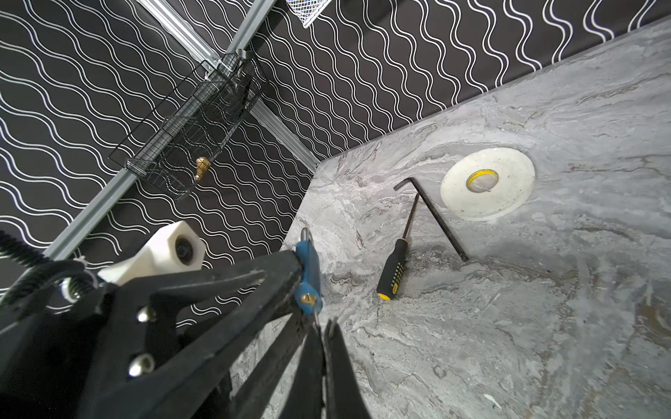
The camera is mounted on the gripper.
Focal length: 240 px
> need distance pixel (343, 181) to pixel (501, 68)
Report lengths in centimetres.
About 39.2cm apart.
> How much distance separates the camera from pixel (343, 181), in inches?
About 25.2in from the camera.
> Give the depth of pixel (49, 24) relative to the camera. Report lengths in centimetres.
Looks like 46.6cm.
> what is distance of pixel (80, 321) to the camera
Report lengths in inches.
Approximately 3.5in.
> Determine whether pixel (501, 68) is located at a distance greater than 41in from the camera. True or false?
False
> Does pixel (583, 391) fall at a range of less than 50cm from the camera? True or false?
True
